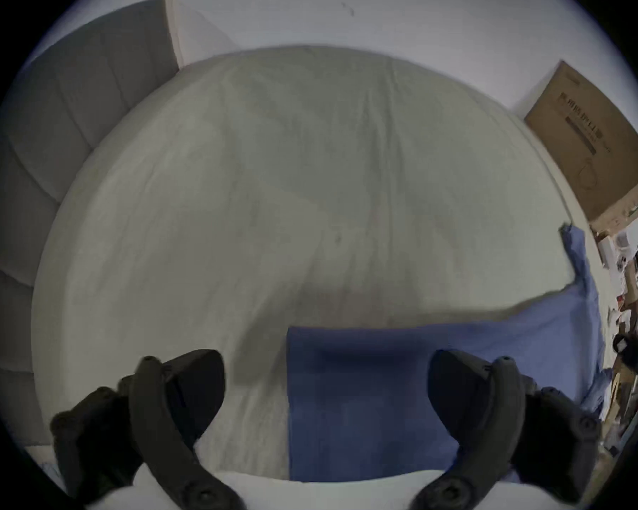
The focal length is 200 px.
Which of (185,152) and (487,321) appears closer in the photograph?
(487,321)

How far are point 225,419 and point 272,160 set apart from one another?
0.635ft

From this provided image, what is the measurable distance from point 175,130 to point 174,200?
5.51 inches

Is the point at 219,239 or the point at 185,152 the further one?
the point at 185,152

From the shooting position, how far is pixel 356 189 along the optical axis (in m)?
0.150

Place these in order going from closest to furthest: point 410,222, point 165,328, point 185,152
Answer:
1. point 165,328
2. point 410,222
3. point 185,152

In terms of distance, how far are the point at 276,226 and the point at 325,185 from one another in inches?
2.00

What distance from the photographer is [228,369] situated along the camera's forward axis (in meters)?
0.096

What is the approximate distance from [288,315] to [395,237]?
0.088 m

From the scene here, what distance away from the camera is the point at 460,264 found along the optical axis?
12.9 cm

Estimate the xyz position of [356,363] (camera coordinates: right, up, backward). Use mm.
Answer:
(20, -58, -97)

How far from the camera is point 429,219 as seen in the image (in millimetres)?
143

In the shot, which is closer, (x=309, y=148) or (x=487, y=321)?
(x=487, y=321)

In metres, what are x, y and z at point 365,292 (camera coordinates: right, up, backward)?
(0.028, -0.023, -0.118)

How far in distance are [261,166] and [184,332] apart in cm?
13.9

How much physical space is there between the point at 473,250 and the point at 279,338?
16.1cm

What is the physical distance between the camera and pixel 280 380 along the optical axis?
9.6 centimetres

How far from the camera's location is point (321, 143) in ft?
0.563

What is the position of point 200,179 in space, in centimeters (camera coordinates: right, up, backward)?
(-10.4, 6.7, -15.0)

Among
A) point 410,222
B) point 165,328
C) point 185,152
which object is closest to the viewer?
point 165,328

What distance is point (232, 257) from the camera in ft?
0.405

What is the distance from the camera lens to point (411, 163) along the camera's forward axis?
0.170 meters

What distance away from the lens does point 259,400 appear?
0.090 m
